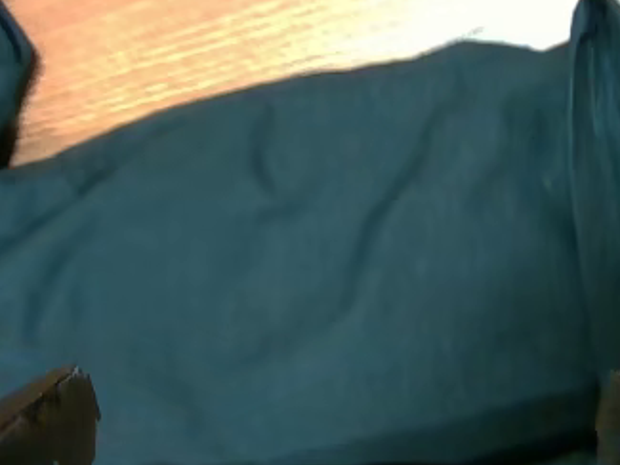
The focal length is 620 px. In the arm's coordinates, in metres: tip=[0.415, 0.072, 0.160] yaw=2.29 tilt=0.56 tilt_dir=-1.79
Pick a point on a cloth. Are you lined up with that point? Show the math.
Cloth: pixel (348, 263)
Spot straight below the gripper: (488, 267)
Error right in the picture ≈ -0.061 m
Error up in the picture ≈ -0.001 m
Picture right, in the arm's axes = (cos(yaw), sin(yaw)) = (cos(2.29), sin(2.29)) = (-0.659, 0.752)
Picture up, in the arm's axes = (-sin(yaw), cos(yaw)) = (-0.752, -0.659)
Move = error right · picture right + error up · picture up = -0.061 · (-0.659, 0.752) + (-0.001) · (-0.752, -0.659) = (0.041, -0.045) m
Target = tip + move = (0.415, 0.072) + (0.041, -0.045) = (0.456, 0.027) m
Length of the move = √(0.041² + (-0.045)²) = 0.061 m
Lined up (within 0.02 m)? 0.061 ≥ 0.02, so no
